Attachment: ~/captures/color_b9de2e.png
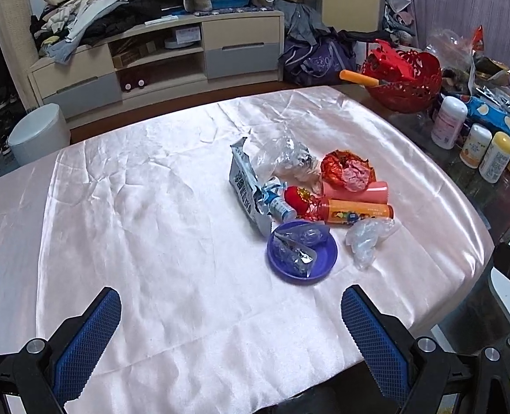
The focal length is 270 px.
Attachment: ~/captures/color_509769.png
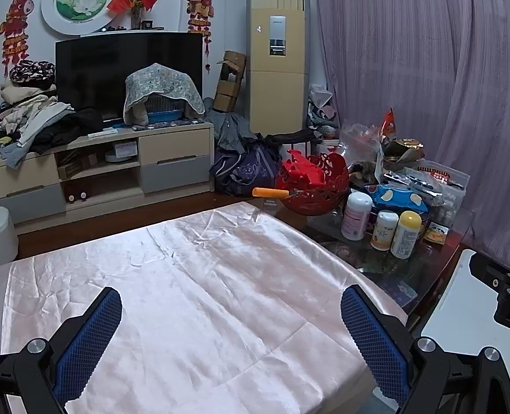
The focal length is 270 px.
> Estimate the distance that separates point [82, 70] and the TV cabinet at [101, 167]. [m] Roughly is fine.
0.71 metres
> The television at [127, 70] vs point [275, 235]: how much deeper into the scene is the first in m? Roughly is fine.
0.94 metres
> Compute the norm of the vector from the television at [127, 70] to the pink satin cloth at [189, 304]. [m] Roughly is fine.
1.74 metres
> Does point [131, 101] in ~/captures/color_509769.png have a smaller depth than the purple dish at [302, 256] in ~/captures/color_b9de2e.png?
No
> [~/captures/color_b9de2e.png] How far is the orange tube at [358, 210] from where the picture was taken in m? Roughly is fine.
0.31 metres
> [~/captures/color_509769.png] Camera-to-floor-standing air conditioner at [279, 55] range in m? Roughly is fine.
1.82 metres
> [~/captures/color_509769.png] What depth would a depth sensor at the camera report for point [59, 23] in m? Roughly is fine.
1.18 metres
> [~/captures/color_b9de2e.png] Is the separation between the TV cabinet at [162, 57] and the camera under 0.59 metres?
No
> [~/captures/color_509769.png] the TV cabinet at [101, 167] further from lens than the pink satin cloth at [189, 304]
Yes
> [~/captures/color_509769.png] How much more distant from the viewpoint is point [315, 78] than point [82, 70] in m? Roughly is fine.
0.74 metres
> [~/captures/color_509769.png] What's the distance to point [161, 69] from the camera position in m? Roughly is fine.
1.45 metres
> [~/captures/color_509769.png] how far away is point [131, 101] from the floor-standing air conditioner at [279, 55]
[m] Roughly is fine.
1.13 metres
